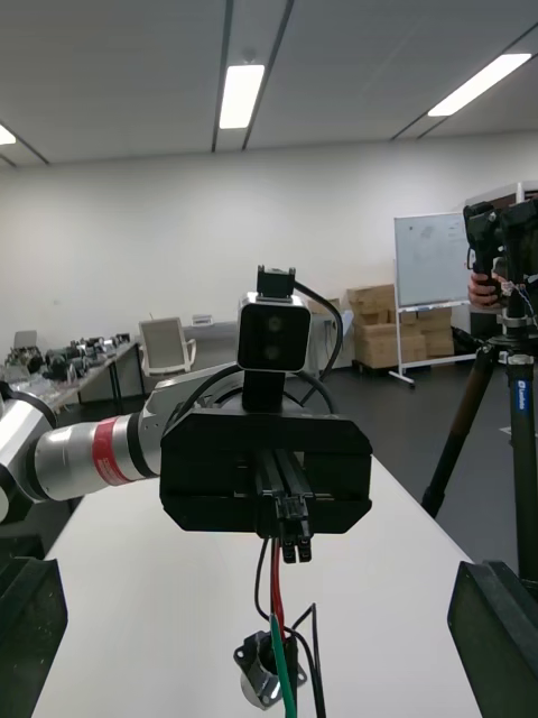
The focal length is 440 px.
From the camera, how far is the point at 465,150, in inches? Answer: Roughly 220.5in.
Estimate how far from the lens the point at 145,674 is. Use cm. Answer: It's 53.5cm away.
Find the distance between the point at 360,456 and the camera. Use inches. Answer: Depth: 9.6in.
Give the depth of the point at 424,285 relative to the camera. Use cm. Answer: Its depth is about 468.3cm.
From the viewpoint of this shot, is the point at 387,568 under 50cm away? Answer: no
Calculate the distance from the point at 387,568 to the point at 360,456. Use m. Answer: Around 0.550m.
